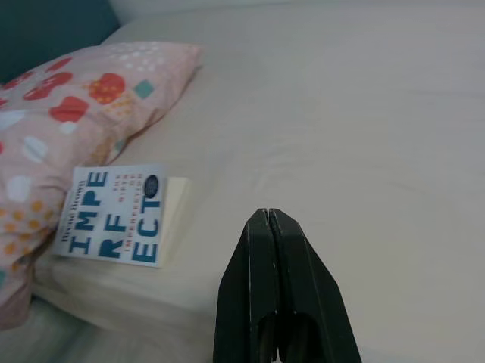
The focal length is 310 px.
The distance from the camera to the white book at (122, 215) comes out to 453 mm.
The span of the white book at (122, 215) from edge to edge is 141 mm.
